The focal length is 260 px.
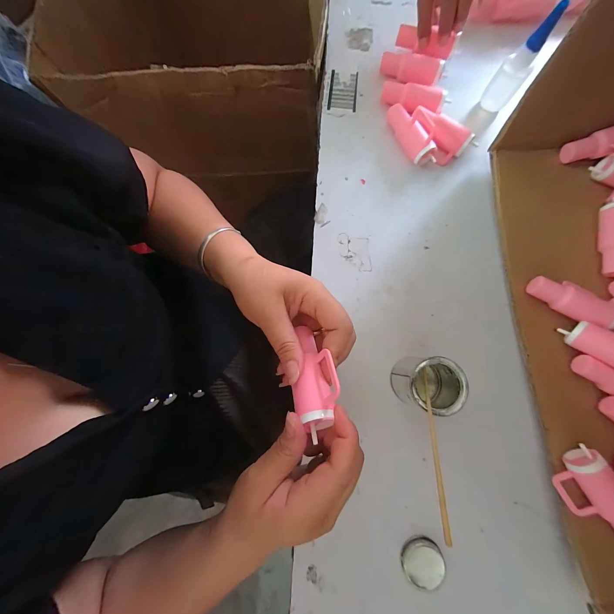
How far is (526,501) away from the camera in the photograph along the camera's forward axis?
0.27 m

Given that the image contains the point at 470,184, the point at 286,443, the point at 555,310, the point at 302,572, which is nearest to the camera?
the point at 286,443

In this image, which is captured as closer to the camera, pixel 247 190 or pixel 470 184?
pixel 470 184

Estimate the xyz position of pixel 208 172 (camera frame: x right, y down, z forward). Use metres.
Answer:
(-0.204, -0.280, 0.538)

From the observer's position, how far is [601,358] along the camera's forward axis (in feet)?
0.86

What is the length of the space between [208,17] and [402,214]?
851 millimetres

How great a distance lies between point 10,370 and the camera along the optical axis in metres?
0.15

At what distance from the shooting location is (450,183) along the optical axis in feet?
1.11

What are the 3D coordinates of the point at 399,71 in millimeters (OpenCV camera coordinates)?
(129, -326, 360)

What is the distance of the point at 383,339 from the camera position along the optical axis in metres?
0.30

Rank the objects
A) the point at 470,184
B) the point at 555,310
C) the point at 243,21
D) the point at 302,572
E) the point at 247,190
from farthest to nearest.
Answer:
the point at 243,21 → the point at 247,190 → the point at 470,184 → the point at 555,310 → the point at 302,572

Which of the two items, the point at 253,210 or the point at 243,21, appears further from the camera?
the point at 243,21

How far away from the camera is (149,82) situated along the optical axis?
37.5cm

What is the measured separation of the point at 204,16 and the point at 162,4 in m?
0.10

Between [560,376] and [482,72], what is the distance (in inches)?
17.59

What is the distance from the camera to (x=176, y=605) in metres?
0.21

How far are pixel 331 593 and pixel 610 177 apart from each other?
1.811 ft

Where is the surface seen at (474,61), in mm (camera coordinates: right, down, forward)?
(251, -366, 387)

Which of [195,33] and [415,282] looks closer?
[415,282]

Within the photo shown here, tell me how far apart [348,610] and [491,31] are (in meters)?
0.75

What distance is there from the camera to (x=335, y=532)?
0.875 feet

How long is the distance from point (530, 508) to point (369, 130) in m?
0.48

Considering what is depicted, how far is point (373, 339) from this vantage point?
30.2 centimetres
